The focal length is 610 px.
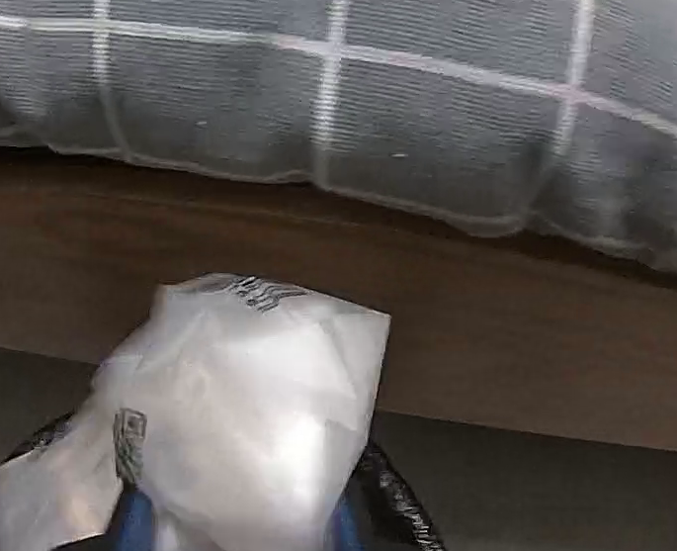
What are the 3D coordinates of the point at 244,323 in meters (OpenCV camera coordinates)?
(-0.018, 0.009, 0.114)

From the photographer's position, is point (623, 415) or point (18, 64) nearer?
point (18, 64)

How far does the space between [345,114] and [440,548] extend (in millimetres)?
243

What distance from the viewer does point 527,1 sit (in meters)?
0.11

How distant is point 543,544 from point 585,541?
50 millimetres

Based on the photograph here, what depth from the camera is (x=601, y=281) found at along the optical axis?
189 millimetres

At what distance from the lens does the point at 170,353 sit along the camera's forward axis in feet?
0.35

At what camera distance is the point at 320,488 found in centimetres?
9.8

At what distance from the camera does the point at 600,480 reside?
57.1 centimetres

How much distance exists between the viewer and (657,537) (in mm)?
545

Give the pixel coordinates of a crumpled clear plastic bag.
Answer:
[231, 455]

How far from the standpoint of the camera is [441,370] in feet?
0.88

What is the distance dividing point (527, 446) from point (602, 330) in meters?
0.41

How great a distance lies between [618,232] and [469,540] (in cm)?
47.1

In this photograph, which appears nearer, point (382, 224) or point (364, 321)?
point (364, 321)

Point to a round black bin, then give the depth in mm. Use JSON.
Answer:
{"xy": [419, 524], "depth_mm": 294}

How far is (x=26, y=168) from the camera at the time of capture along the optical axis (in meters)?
0.18

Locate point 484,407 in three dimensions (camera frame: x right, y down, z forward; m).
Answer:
(0.076, 0.065, 0.301)

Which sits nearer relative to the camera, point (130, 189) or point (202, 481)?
point (202, 481)
